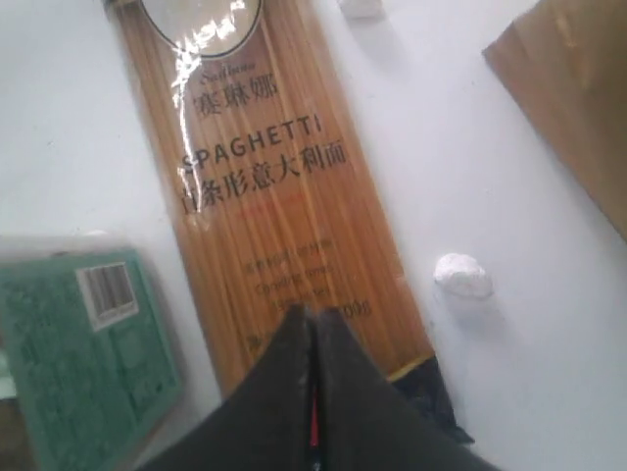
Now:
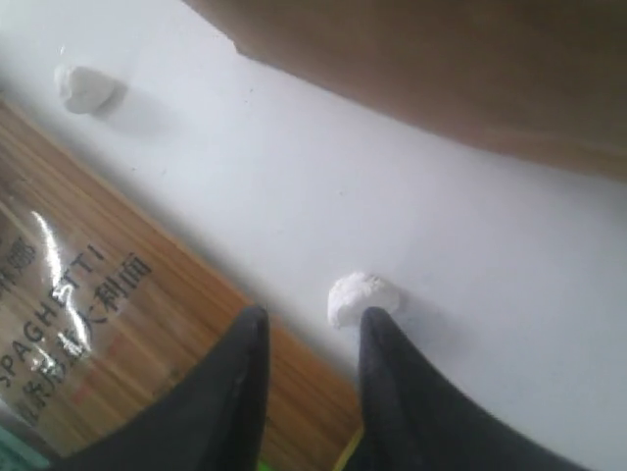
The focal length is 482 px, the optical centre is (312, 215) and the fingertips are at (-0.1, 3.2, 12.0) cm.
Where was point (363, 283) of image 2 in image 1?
[471, 266]
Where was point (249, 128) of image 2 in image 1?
[454, 108]
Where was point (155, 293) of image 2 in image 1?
[339, 180]
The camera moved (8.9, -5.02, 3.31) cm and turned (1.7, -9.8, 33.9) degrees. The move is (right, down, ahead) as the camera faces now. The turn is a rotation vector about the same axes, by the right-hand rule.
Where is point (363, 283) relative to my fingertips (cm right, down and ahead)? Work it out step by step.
Same point in image 1: (471, 266)
Lens distortion: small
With the camera's turn undone = (471, 266) rotated by (-1.7, 9.8, -33.9) degrees = (570, 154)
Parallax in x = 570 - 363 = 207 px
Pixels from centre = 570 - 312 = 258 px
Depth = (focal length * move right - pixels from centre * move ahead) / parallax = (482 * 8.9 - 258 * 3.31) / 207 = (4289.8 - 853.98) / 207 = 3435.82 / 207 = 16.6 cm
Right of the camera = (x - centre x) * depth / focal length = (363 - 312) * 16.6 / 482 = 1.8 cm
Down from the camera = (y - centre y) * depth / focal length = (283 - 215) * 16.6 / 482 = 2.3 cm
From the fingertips = (right, down, depth) - fingertips = (1.8, 2.3, 16.6) - (-0.1, 3.2, 12.0) = (1.9, -0.9, 4.6) cm
Between the fingers? no
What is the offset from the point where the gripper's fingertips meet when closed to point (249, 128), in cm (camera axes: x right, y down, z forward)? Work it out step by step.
Same point in image 1: (454, 108)
Lens distortion: small
With the camera's turn undone = (454, 108) rotated by (-1.7, 9.8, -33.9) degrees = (456, 29)
Parallax in x = 456 - 249 = 207 px
Pixels from centre = 456 - 312 = 144 px
Depth = (focal length * move right - pixels from centre * move ahead) / parallax = (482 * 8.9 - 144 * 3.31) / 207 = (4289.8 - 476.64) / 207 = 3813.16 / 207 = 18.4 cm
Right of the camera = (x - centre x) * depth / focal length = (249 - 312) * 18.4 / 482 = -2.4 cm
Down from the camera = (y - centre y) * depth / focal length = (128 - 215) * 18.4 / 482 = -3.3 cm
From the fingertips = (right, down, depth) - fingertips = (-2.4, -3.3, 18.4) - (-0.1, 3.2, 12.0) = (-2.3, -6.5, 6.4) cm
Between the fingers? no
